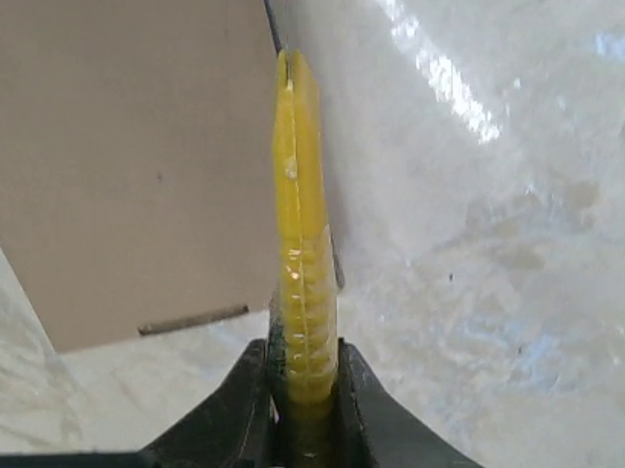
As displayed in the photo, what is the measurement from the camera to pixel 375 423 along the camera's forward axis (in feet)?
0.298

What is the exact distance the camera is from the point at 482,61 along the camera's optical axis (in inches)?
9.70

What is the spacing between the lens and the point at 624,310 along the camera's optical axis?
29.2cm

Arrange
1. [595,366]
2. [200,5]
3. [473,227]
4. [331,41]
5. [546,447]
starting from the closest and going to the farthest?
[200,5], [331,41], [473,227], [595,366], [546,447]

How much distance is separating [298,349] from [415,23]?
0.174 m

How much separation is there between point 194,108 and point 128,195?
0.144 feet

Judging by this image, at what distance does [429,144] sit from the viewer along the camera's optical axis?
26.0 cm

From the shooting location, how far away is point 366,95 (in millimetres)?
252

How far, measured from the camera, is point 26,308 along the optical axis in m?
0.294

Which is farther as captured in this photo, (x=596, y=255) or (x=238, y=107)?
(x=596, y=255)

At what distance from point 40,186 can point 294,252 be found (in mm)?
168

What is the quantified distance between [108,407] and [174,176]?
157 millimetres

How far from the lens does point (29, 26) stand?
0.210 metres

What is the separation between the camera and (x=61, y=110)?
22.1 centimetres

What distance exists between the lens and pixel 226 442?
83 mm

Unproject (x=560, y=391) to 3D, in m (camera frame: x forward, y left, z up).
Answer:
(0.312, -0.132, -0.084)

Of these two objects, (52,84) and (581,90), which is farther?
(581,90)

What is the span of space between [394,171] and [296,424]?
6.71 inches

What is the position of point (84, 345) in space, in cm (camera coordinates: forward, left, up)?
(26.3, 10.1, -5.0)

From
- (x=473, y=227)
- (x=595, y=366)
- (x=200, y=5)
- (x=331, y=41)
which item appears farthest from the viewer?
(x=595, y=366)

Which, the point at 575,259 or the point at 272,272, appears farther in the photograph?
the point at 575,259

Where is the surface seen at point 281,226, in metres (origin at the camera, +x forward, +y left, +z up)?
(0.102, 0.005, 0.001)

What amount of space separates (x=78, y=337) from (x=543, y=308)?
8.63 inches
